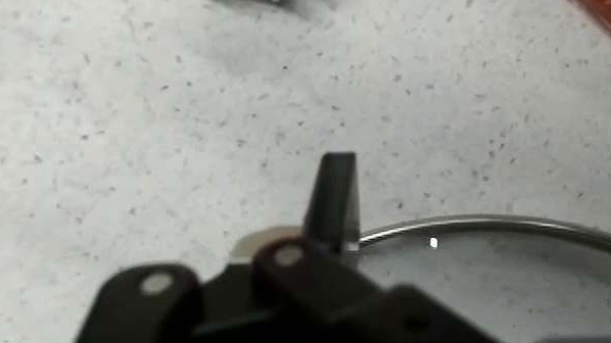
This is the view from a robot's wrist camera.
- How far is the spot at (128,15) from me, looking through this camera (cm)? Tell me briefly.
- It's 27.2 centimetres away.
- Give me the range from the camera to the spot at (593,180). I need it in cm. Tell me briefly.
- That's 27.3 centimetres.
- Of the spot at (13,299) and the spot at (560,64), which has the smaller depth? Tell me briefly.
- Pretty sure it's the spot at (560,64).
